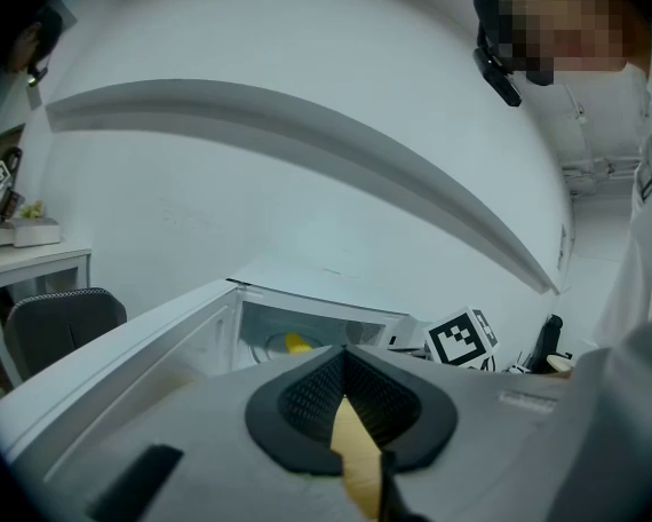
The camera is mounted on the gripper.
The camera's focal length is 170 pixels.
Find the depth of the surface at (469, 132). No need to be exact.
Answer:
533 millimetres.
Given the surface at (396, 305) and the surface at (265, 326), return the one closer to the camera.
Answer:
The surface at (396, 305).
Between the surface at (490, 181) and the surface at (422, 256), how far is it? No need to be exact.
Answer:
523 millimetres.
